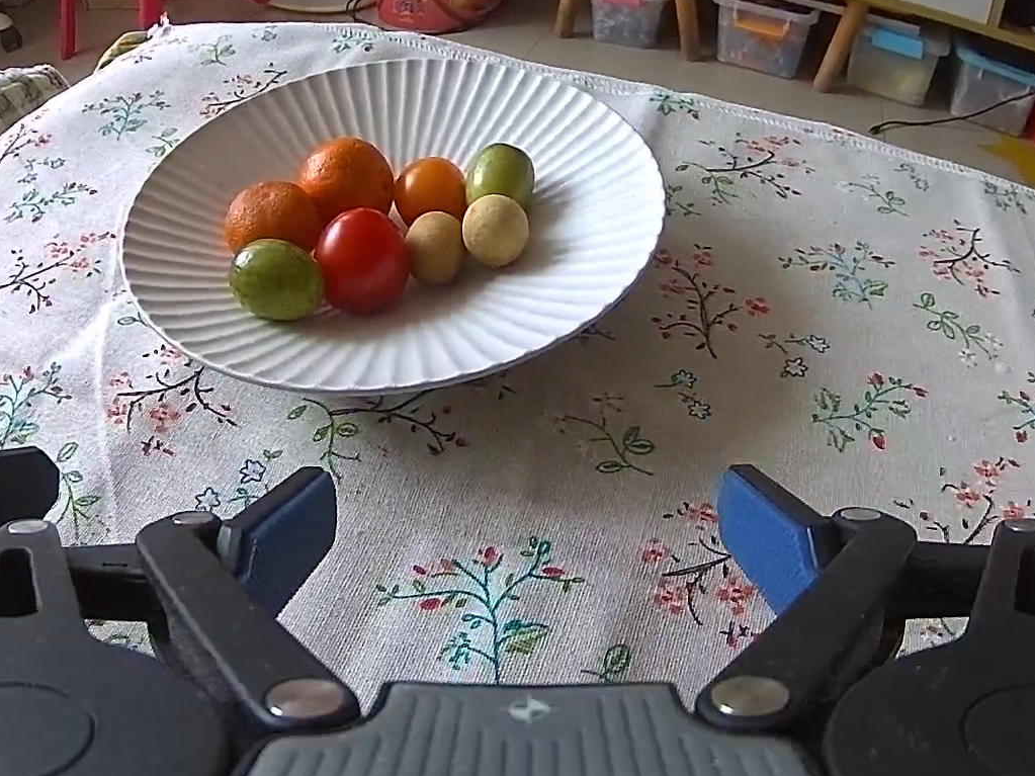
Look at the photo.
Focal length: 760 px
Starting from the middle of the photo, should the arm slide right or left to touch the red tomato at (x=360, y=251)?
Left.
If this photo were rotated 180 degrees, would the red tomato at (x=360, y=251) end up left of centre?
No.
